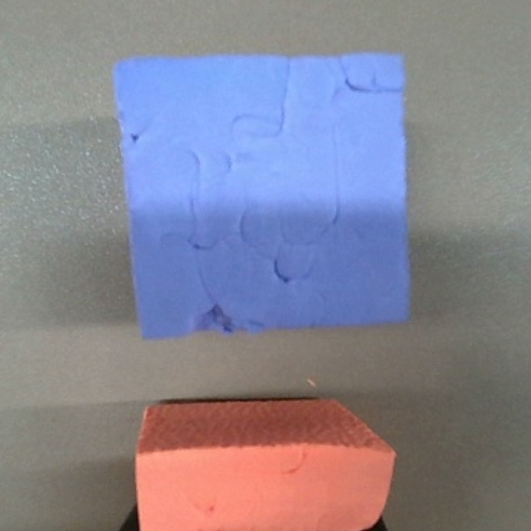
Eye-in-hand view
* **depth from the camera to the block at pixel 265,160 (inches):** 4.8
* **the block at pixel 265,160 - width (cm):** 5.9
